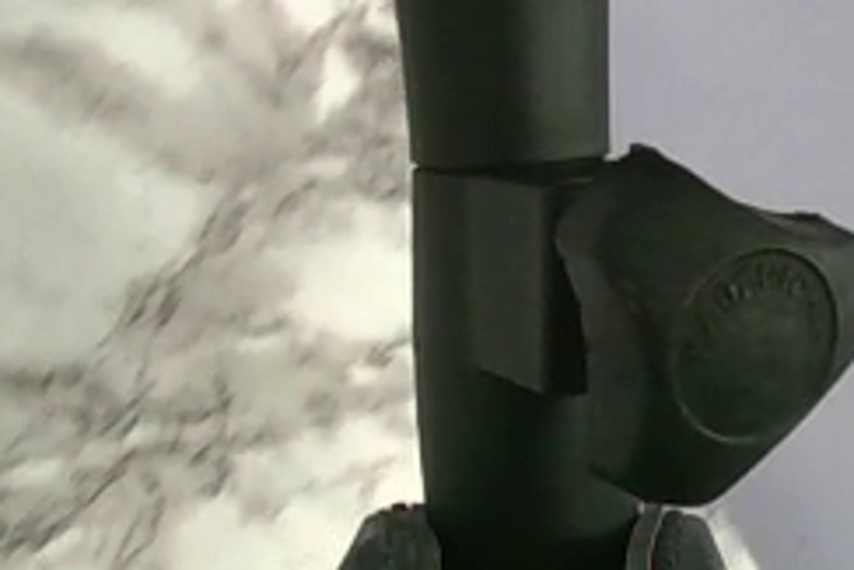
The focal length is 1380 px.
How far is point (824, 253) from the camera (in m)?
0.103
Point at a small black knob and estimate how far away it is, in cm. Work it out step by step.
Location: (722, 312)
Edges: (630, 490), (743, 208)
Apparent span = √((743 − 630)² + (490 − 208)²) = 304 px
True span ≈ 2.3 cm
Depth = focal length × true span / apparent span = 1380 × 2.3 / 304 = 10.4 cm
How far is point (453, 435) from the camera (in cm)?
12.6
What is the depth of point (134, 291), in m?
0.373
